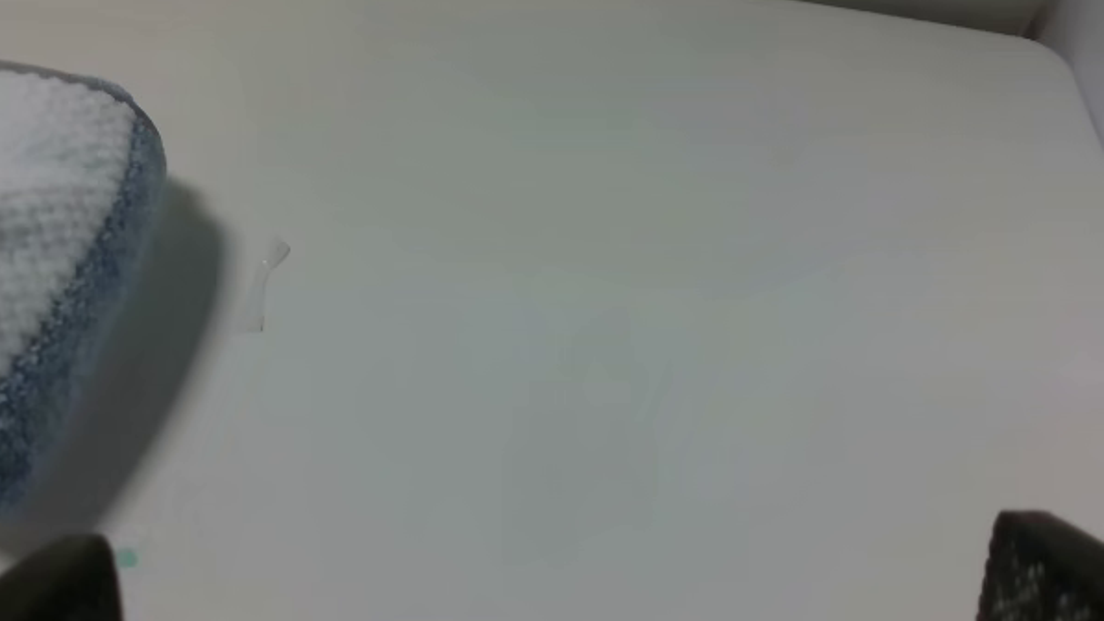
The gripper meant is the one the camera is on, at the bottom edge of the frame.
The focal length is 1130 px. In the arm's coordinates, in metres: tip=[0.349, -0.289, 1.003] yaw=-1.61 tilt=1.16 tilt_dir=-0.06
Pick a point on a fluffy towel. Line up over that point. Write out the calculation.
Fluffy towel: pixel (41, 163)
Spot straight below the gripper: below the picture
Error right in the picture ≈ -0.153 m
Error up in the picture ≈ 0.263 m
Picture right, in the arm's axes = (cos(yaw), sin(yaw)) = (cos(-1.61), sin(-1.61)) = (-0.039, -0.999)
Picture up, in the arm's axes = (-sin(yaw), cos(yaw)) = (0.999, -0.039)
Move = error right × picture right + error up × picture up = -0.153 × (-0.039, -0.999) + 0.263 × (0.999, -0.039) = (0.269, 0.143) m
Target = tip + move = (0.349, -0.289) + (0.269, 0.143) = (0.618, -0.146) m
Distance to move = √(0.269² + 0.143²) = 0.305 m
Lined up already (within 0.02 m)? 0.305 ≥ 0.02, so no
